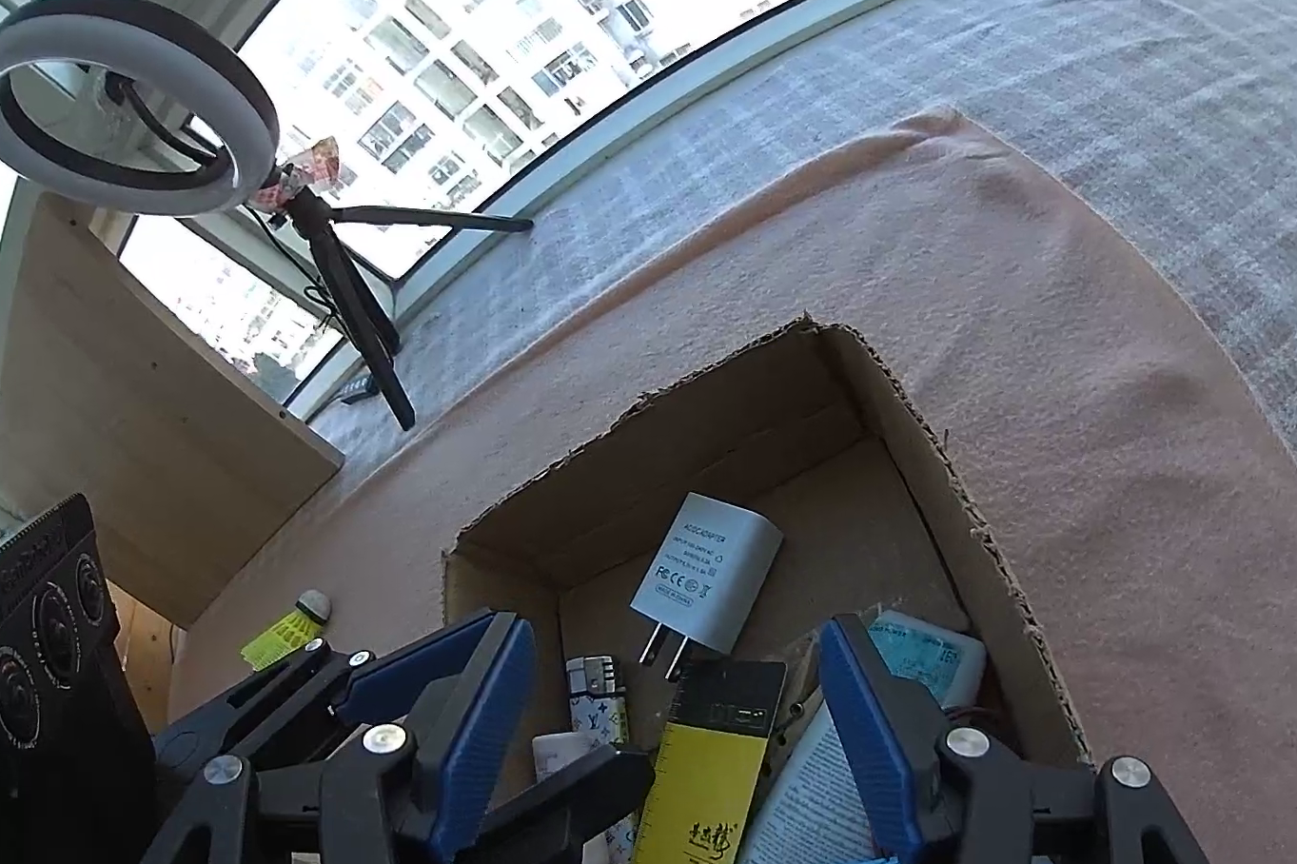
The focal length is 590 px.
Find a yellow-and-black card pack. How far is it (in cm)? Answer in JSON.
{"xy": [698, 803], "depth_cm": 16.1}
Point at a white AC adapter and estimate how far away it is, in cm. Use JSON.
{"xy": [706, 574], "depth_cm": 18.9}
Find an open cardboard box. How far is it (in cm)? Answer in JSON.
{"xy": [624, 422], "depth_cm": 18.8}
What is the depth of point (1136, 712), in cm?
12.1
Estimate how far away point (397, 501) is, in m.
0.380
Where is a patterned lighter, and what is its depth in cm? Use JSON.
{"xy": [596, 692], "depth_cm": 20.4}
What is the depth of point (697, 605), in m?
0.186
